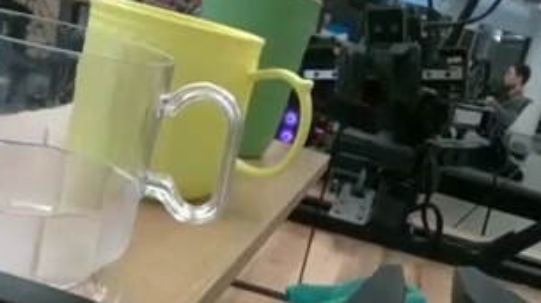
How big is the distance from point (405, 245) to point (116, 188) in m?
0.619

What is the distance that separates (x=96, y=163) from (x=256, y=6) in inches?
10.03

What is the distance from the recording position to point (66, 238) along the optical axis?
184 millimetres

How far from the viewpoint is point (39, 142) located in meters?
0.175

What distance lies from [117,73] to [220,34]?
0.118m

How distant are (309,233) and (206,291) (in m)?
0.526

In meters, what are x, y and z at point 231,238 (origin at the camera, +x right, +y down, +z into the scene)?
(-0.018, 0.044, 0.295)

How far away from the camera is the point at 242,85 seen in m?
0.307

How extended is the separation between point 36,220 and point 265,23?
0.268 meters

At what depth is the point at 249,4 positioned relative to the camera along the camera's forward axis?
41.2 cm

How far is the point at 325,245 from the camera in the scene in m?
0.719

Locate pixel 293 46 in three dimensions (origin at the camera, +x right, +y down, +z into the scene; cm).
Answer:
(1.9, -7.7, 43.5)

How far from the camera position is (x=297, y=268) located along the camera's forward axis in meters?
0.619

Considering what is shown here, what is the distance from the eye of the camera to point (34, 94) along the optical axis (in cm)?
17.1

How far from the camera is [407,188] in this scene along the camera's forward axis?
2.542 feet

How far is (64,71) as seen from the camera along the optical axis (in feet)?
0.559

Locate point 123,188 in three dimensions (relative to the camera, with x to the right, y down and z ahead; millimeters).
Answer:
(-45, 12, 193)

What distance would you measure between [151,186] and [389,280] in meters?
0.126
